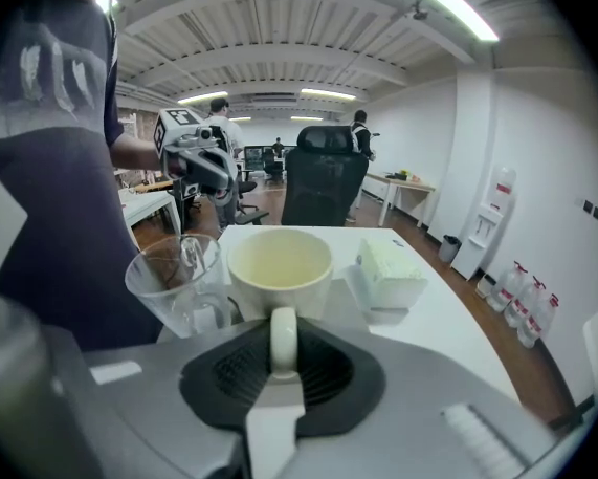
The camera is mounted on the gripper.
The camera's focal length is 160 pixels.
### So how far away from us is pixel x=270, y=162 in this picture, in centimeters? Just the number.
472.4

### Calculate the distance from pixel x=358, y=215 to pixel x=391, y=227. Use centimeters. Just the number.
59.4

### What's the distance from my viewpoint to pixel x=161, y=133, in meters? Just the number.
0.167

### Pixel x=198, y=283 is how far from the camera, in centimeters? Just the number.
9.2

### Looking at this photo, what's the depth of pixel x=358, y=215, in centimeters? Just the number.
268.0

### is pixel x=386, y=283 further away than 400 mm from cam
no

